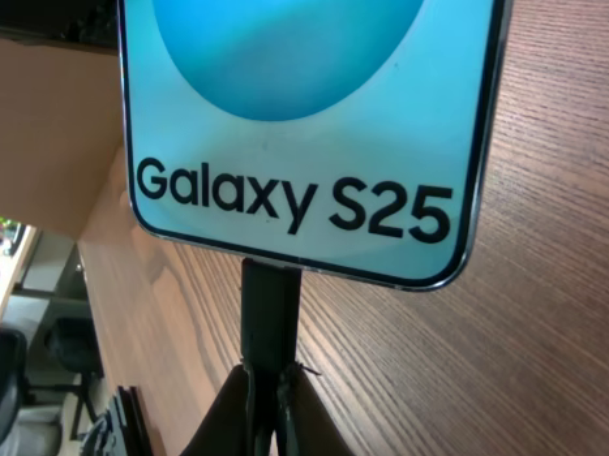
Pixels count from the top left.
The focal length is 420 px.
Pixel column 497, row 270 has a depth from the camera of 0.203 meters.
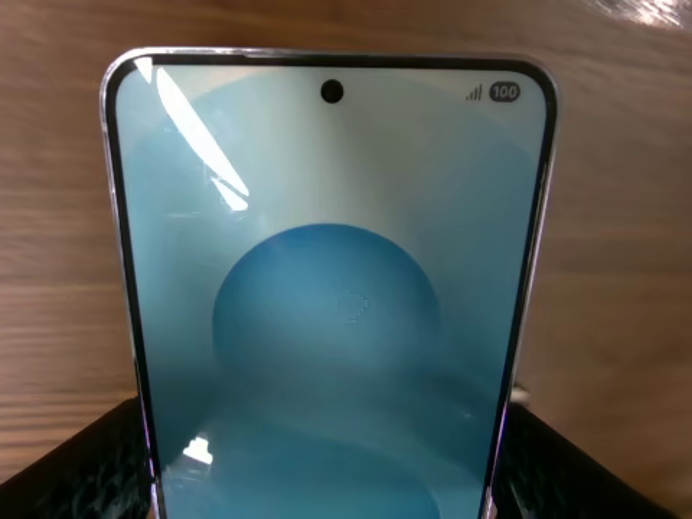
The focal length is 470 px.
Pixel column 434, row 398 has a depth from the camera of 0.086 meters.
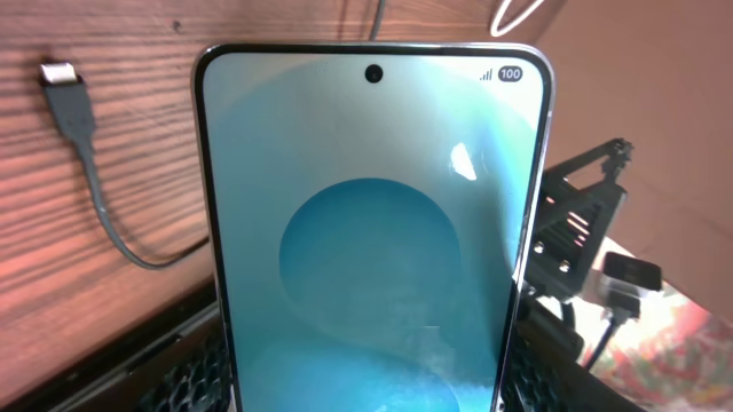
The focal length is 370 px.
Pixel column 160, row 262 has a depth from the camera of 0.245 meters.
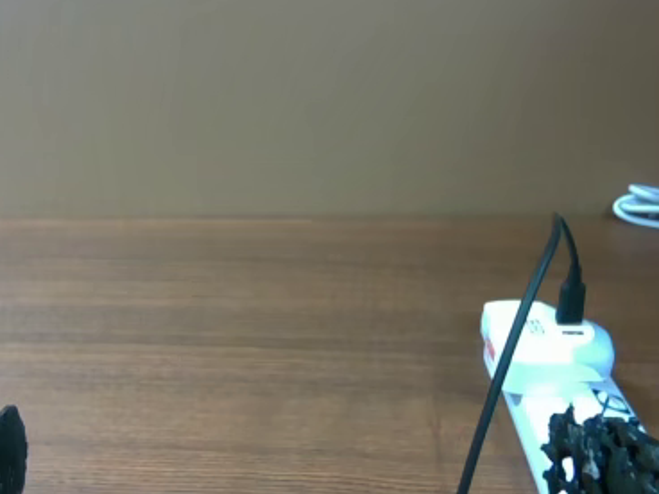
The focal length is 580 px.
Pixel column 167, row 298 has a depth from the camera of 0.485 meters.
